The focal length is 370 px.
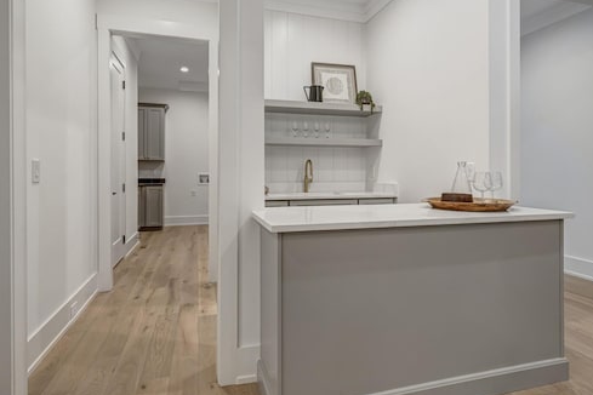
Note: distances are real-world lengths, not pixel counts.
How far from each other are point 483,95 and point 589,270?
99.1 inches

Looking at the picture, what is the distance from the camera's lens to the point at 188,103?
7.13m

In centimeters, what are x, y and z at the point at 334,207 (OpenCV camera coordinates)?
(21, 5, 207)

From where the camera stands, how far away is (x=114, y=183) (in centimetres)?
401

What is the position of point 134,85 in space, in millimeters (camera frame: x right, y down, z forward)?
(-2253, -1565, 5029)

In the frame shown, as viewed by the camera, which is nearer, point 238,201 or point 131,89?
point 238,201

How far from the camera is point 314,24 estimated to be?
3800 mm

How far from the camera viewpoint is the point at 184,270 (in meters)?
4.08

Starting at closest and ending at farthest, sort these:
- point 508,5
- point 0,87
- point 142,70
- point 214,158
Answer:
1. point 0,87
2. point 508,5
3. point 214,158
4. point 142,70

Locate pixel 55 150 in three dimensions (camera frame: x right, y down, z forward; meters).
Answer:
(-1.53, -0.30, 2.33)

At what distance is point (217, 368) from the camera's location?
1953 millimetres

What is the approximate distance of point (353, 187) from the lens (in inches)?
161

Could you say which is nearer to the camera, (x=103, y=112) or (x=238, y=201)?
(x=238, y=201)

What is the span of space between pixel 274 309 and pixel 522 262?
4.11 ft

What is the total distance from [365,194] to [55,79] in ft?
8.72

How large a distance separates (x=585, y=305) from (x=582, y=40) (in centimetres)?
256

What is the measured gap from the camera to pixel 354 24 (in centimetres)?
395

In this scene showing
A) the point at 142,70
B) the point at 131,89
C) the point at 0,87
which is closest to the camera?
the point at 0,87

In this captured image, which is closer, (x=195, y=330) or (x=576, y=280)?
(x=195, y=330)

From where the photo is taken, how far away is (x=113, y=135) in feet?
12.9

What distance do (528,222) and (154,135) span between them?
622 centimetres

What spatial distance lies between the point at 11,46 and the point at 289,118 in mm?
2552

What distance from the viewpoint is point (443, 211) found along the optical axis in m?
1.94
